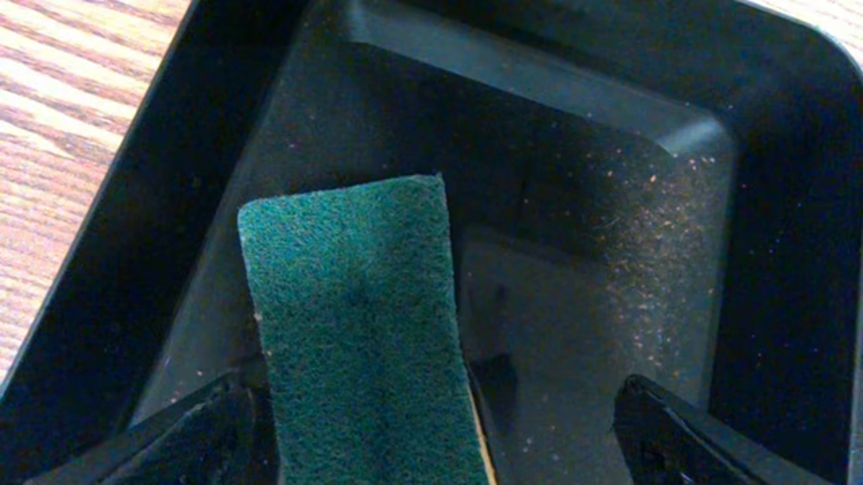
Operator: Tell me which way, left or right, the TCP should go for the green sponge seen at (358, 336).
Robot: left
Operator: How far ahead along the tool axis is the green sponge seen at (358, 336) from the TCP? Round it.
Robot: 3 centimeters
